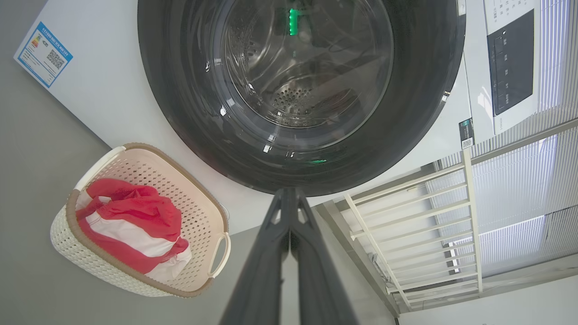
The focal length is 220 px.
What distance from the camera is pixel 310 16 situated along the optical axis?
33.8 centimetres

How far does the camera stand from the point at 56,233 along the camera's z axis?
31.2 centimetres

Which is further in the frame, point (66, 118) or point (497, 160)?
point (497, 160)

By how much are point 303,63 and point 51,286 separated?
530mm

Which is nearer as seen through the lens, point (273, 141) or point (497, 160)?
point (273, 141)

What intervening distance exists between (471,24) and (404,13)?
0.117 metres

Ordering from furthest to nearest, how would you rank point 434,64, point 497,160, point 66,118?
point 497,160 > point 66,118 > point 434,64

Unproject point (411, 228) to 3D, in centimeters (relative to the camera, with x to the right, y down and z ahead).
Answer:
(97.5, 52.2, 174.8)

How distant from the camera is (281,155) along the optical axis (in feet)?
1.428

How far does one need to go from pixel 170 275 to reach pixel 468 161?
1629 millimetres

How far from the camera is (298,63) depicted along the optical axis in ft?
1.265

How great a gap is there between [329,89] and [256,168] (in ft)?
0.658

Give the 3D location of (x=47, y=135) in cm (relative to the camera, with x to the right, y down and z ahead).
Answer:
(-44.4, -5.0, 38.5)

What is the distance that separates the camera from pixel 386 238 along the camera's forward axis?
6.018 feet

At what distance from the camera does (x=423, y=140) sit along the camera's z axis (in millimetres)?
416

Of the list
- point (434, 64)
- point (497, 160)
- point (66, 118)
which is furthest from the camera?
point (497, 160)

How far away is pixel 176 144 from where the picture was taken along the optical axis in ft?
1.483

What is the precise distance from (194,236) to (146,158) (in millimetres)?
214

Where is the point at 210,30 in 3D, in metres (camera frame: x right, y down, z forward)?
(-0.121, -0.203, 0.332)

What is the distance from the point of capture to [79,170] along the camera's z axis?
0.410 meters

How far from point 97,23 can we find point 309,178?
0.438 metres

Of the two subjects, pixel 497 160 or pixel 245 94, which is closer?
pixel 245 94

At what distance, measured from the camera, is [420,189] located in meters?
1.549
